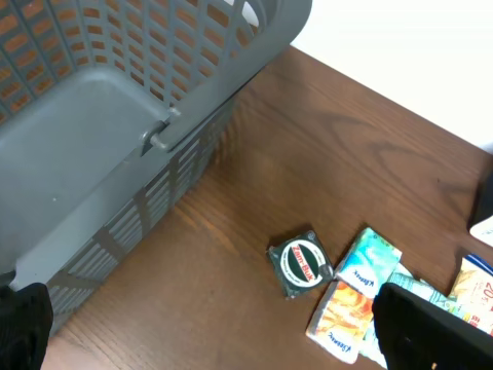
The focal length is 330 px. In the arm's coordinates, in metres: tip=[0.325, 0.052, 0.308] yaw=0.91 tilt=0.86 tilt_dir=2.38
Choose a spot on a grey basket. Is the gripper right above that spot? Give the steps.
Grey basket: pixel (115, 114)
Going straight down, the gripper lands at: (177, 321)
Offset right in the image ≈ -0.096 m
Offset up in the image ≈ 0.260 m
Image right, in the arm's axes = (cos(yaw), sin(yaw)) = (cos(0.91), sin(0.91)) = (0.614, 0.790)
Image up, in the arm's axes = (-sin(yaw), cos(yaw)) = (-0.790, 0.614)
Move = offset right · image right + offset up · image up = -0.096 · (0.614, 0.790) + 0.260 · (-0.790, 0.614) = (-0.264, 0.084) m
Goal = tip + move = (0.325, 0.052) + (-0.264, 0.084) = (0.061, 0.136) m
Length of the move = √((-0.264)² + 0.084²) = 0.277 m
Lined up (within 0.02 m)? 0.277 ≥ 0.02, so no
